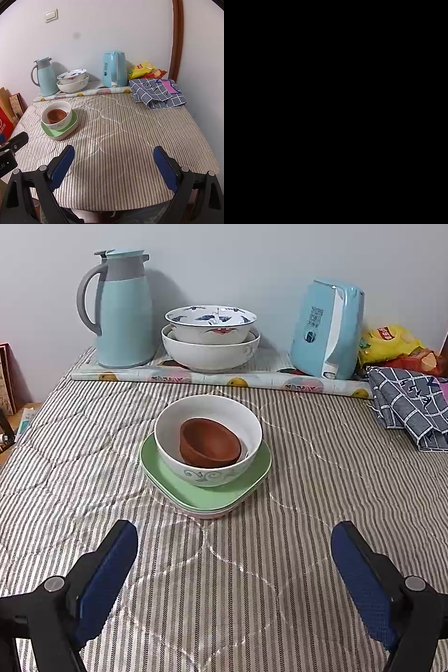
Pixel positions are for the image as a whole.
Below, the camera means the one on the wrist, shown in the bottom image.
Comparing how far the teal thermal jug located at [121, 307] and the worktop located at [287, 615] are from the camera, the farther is the teal thermal jug.
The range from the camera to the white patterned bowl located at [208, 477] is 29.8 cm.
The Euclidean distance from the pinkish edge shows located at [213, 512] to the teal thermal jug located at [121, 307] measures 41.2 cm.
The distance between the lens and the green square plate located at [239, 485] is 33.0 cm.
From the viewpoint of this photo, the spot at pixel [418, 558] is 28.6 cm away.
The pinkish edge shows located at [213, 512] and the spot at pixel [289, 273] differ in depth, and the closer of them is the pinkish edge shows located at [213, 512].
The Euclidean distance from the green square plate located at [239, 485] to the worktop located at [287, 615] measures 15.4 cm.
